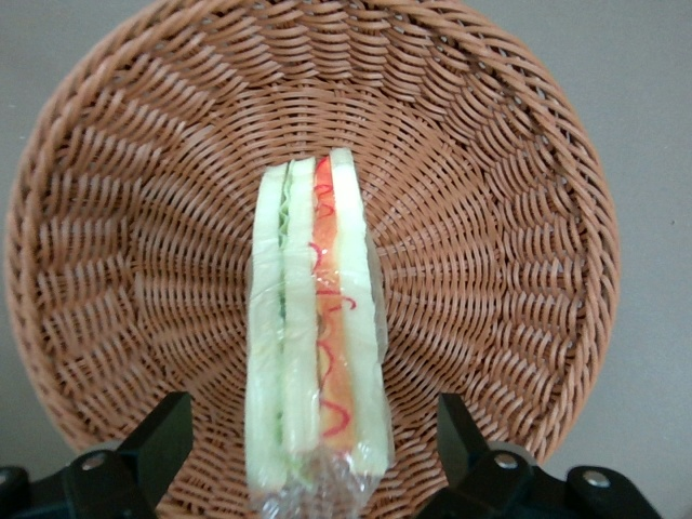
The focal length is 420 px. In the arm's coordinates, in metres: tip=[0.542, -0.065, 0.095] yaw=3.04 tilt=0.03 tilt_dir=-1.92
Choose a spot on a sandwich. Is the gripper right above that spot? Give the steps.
Sandwich: pixel (316, 346)
Spot straight below the gripper: (317, 399)
Offset right in the picture ≈ 0.000 m
Offset up in the picture ≈ 0.025 m
Picture right, in the arm's axes = (cos(yaw), sin(yaw)) = (cos(3.04), sin(3.04)) = (-0.995, 0.101)
Picture up, in the arm's axes = (-sin(yaw), cos(yaw)) = (-0.101, -0.995)
Move = offset right * picture right + offset up * picture up = 0.000 * (-0.995, 0.101) + 0.025 * (-0.101, -0.995) = (-0.003, -0.025) m
Target = tip + move = (0.542, -0.065) + (-0.003, -0.025) = (0.539, -0.090) m
Length of the move = sqrt((-0.003)^2 + (-0.025)^2) = 0.025 m
Lined up (within 0.02 m)? 0.025 >= 0.02, so no
